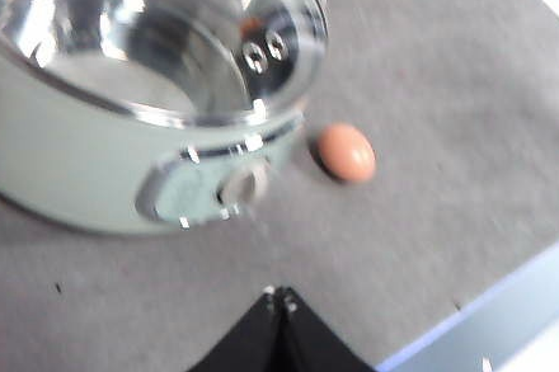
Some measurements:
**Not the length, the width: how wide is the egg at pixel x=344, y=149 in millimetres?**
about 52 mm

